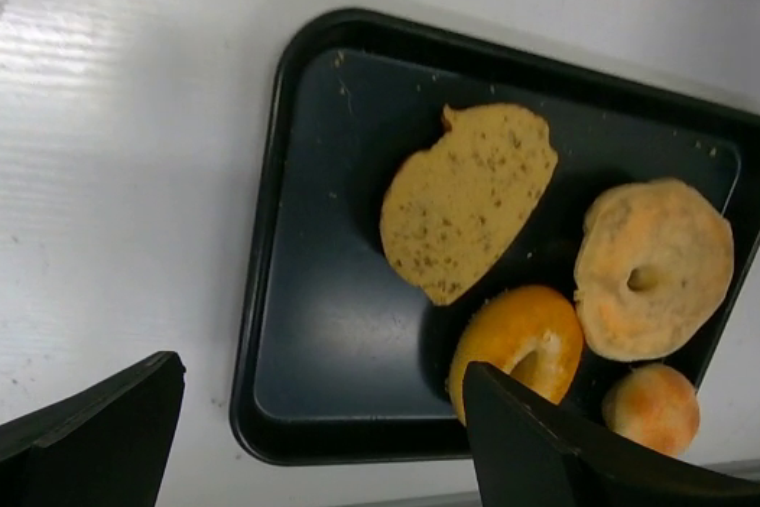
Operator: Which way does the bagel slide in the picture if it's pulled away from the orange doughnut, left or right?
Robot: right
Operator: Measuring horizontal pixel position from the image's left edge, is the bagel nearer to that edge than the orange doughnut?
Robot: no
